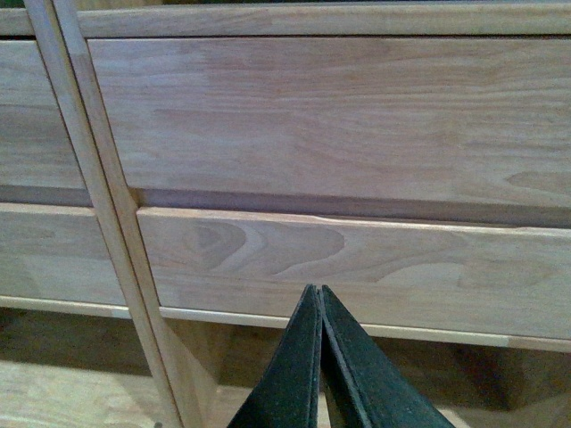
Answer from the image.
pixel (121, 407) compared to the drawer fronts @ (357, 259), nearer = the drawer fronts @ (357, 259)
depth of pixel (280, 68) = 27.7 centimetres
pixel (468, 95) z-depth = 27.3 centimetres
